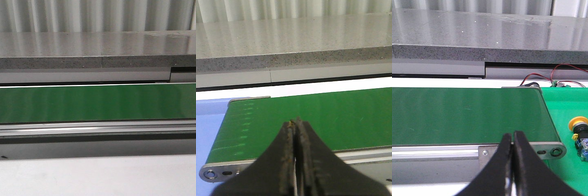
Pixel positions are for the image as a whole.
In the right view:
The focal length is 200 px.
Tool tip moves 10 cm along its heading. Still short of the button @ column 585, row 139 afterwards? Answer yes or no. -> Yes.
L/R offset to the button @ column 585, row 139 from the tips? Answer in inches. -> 4.5 in right.
